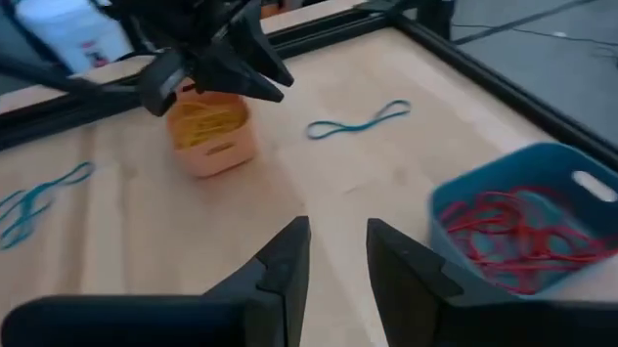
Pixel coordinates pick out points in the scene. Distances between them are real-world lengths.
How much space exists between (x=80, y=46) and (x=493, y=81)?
2.203m

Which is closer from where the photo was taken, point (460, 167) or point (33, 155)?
point (460, 167)

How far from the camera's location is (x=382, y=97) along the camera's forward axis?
456mm

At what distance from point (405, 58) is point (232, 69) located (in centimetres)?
34.4

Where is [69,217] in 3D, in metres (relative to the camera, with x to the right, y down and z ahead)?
(-0.284, 0.052, 0.372)

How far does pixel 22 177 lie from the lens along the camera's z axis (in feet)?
1.408

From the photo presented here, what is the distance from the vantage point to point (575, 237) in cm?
28.1

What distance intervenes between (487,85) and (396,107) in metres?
0.129

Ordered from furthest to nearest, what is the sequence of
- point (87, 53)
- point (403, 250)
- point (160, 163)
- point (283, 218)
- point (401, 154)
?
point (87, 53) > point (160, 163) > point (401, 154) > point (283, 218) > point (403, 250)

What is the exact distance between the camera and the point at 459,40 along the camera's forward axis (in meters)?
2.224

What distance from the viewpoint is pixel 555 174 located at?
296mm

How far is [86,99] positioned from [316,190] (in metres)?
0.402

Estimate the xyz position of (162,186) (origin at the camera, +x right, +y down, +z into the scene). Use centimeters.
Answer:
(-18.0, 1.6, 38.9)

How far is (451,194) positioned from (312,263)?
0.141 meters

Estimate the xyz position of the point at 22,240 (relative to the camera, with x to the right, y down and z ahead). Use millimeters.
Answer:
(-327, 77, 357)

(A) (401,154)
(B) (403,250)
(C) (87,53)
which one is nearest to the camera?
(B) (403,250)

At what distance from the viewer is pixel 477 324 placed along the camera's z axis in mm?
48

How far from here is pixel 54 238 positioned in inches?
13.97

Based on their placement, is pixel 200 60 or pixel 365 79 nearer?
pixel 200 60

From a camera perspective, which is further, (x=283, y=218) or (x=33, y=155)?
(x=33, y=155)

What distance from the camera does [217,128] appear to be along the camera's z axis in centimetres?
43.4

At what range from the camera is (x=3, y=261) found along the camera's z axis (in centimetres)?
34.1

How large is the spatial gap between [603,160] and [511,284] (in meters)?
0.187
